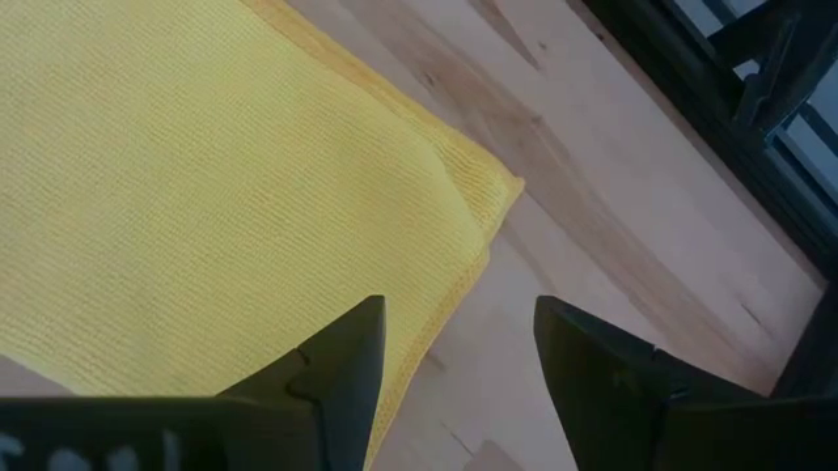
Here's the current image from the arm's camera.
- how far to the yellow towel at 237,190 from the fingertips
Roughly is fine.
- 4 in
